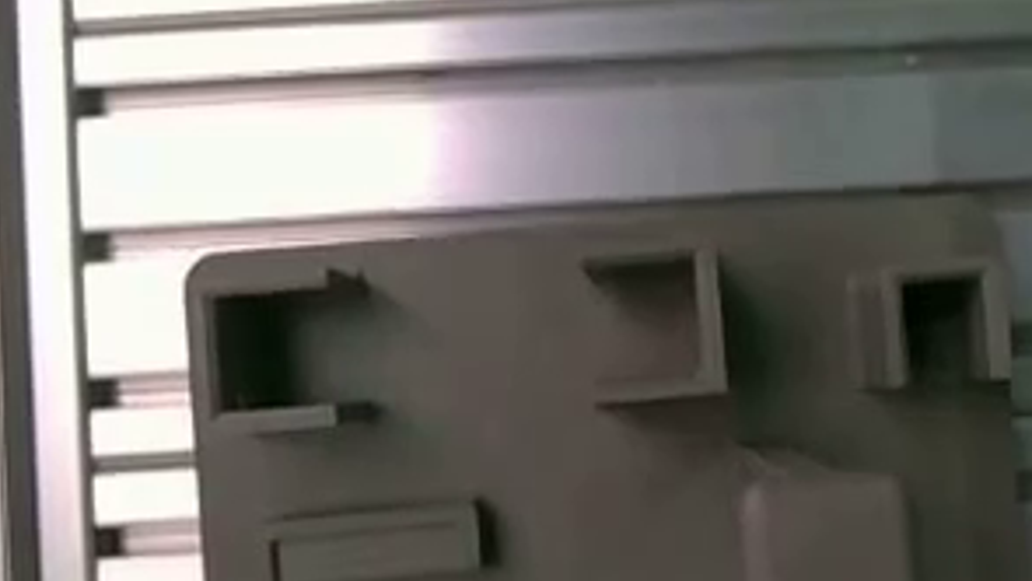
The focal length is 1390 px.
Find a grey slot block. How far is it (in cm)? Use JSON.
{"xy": [432, 540], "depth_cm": 35.8}
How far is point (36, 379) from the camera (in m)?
0.373
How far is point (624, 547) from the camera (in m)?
0.368
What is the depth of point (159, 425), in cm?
37.4
